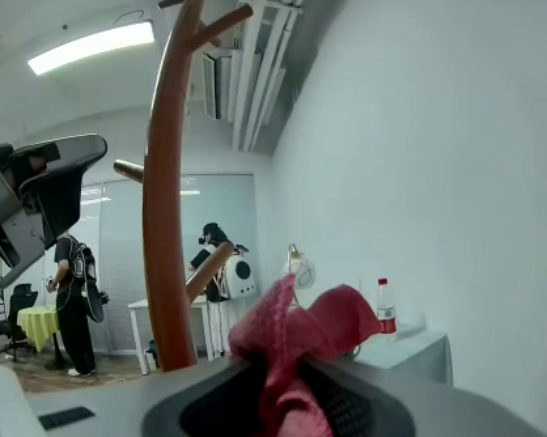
[request] Between the point at <306, 255> and the point at <187, 206>, how much farther out is the latter (m)?
[reply] 0.80 m
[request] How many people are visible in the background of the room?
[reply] Two people
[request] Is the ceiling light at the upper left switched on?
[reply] Yes, the ceiling light is switched on.
[request] Is the point at <378, 117> nearer to the point the photo was taken from than the point at <144, 334>? Reply YES or NO.
[reply] YES
[request] depth from camera for the pole seen at <169, 186>
Use m.
[reply] 0.16 m
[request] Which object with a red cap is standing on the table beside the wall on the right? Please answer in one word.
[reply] Bottle
